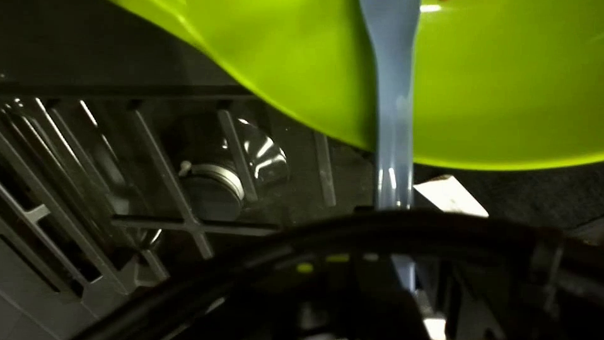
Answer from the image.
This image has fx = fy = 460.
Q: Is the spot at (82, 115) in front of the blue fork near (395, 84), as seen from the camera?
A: No
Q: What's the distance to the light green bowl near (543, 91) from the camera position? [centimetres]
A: 15.7 centimetres
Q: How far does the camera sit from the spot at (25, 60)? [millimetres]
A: 292 millimetres
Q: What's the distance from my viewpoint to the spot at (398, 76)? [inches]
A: 6.1 inches
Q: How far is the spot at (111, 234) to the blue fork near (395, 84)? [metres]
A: 0.367 metres
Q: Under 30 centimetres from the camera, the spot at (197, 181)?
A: No
